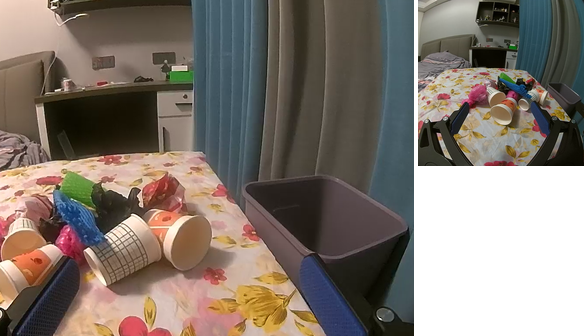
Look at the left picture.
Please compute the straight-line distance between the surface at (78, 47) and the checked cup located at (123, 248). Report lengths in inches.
75.4
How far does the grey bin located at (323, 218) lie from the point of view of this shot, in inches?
21.2
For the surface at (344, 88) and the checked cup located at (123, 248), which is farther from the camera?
surface at (344, 88)
